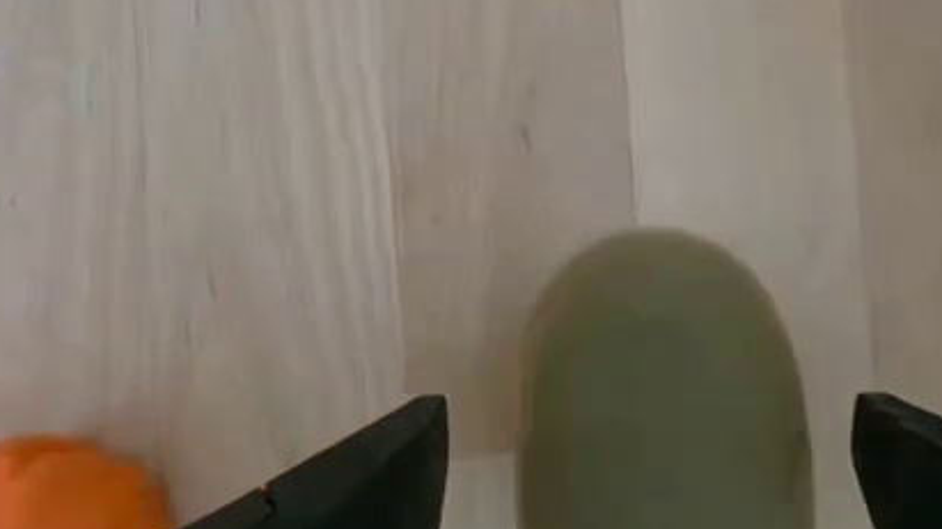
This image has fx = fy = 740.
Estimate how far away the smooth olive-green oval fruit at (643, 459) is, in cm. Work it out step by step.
True size ≈ 5.7 cm
Opposite edges: (521, 459), (810, 459)
Apparent size = 810 - 521 = 289 px
Depth = focal length * true size / apparent size = 740 * 5.7 / 289 = 14.6 cm
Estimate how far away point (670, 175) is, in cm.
15.0
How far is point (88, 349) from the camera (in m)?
0.14
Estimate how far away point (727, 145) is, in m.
0.15
